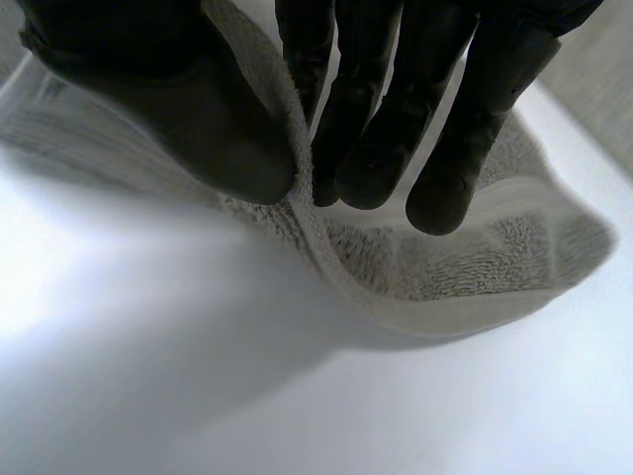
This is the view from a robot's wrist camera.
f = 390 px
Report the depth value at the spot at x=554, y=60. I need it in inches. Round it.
roughly 22 inches
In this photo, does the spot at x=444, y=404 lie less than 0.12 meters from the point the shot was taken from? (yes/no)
no
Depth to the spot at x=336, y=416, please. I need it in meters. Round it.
roughly 0.18 meters
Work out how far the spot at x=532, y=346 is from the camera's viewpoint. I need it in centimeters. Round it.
roughly 25 centimeters
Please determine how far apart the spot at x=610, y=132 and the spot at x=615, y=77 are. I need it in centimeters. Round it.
roughly 7 centimeters
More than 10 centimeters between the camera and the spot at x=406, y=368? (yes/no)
yes
